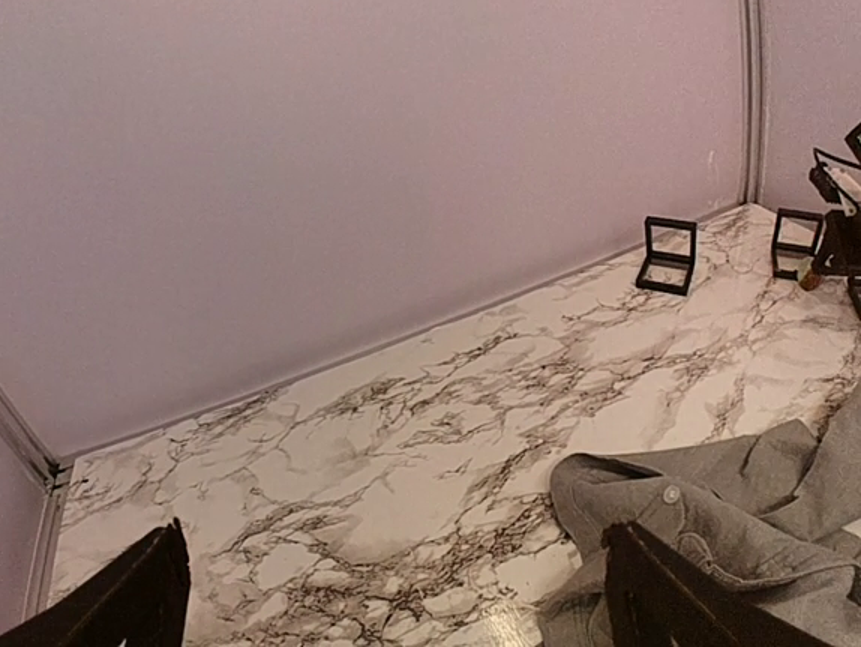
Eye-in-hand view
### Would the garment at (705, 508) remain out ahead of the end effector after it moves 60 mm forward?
Yes

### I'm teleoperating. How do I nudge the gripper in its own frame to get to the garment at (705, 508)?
It's 193 mm to the right, 138 mm down and 114 mm forward.

